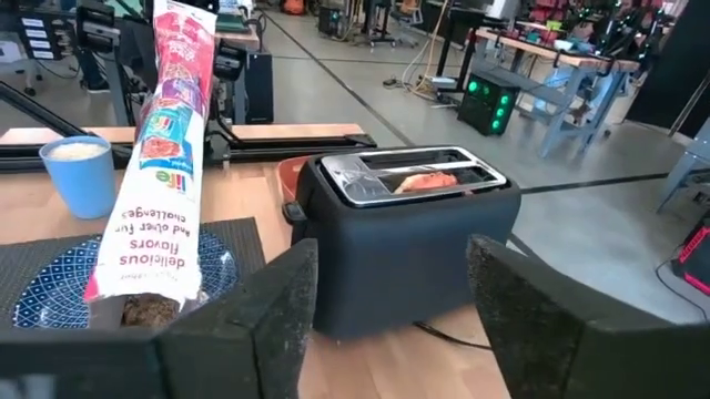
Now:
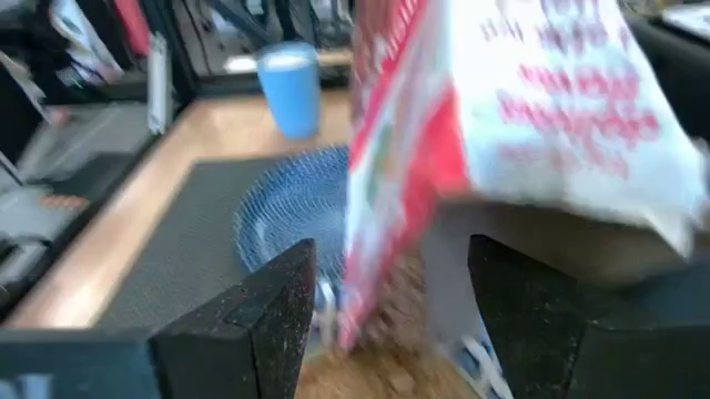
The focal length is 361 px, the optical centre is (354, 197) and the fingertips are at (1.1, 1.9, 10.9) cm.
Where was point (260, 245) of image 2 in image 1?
[43, 327]
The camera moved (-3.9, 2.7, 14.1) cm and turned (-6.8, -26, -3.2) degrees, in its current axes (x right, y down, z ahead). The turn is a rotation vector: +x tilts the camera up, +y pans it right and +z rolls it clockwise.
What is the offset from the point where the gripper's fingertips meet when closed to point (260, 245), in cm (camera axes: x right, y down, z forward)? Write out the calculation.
In image 1: (43, 327)
Lens distortion: small
With the camera's turn undone = (43, 327) rotated by (6.8, 26, 3.2) degrees = (260, 248)
Parallax in y = 248 − 245 = 3 px, too small to triangulate
Estimated depth ≈ 32.0 cm
Right of the camera = (x − centre x) × depth ÷ focal length = (260 − 354) × 32.0 ÷ 361 = -8.3 cm
Down from the camera = (y − centre y) × depth ÷ focal length = (245 − 197) × 32.0 ÷ 361 = 4.3 cm
Offset = (right, down, depth) − fingertips = (-8.3, 4.3, 32.0) − (1.1, 1.9, 10.9) = (-9.4, 2.4, 21.1) cm
Between the fingers? no
